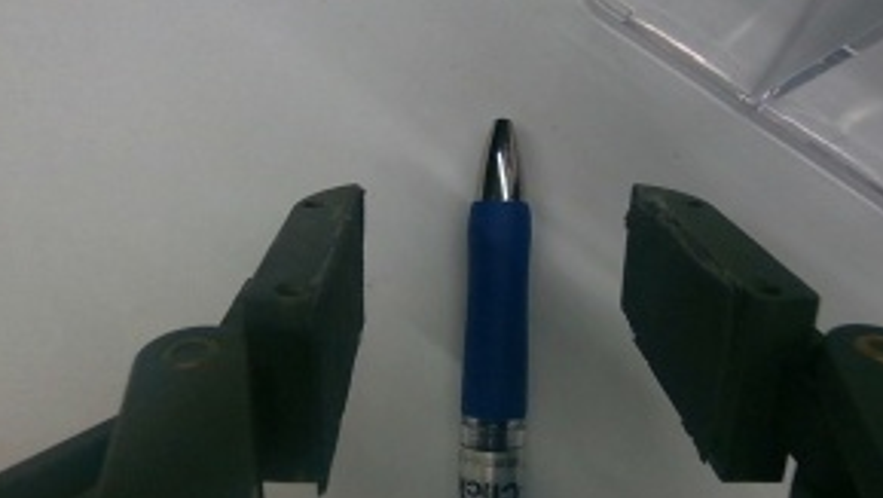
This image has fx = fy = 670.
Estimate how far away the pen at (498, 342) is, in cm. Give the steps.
Real span ~ 1.1 cm
Edge pixels: (466, 341), (527, 343)
Span in pixels = sqrt((527 - 466)**2 + (343 - 341)**2) = 61 px
Depth = focal length * real span / span in pixels = 670 * 1.1 / 61 = 12.1 cm
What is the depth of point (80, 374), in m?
0.130
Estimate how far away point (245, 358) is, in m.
0.065
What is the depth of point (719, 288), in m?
0.073
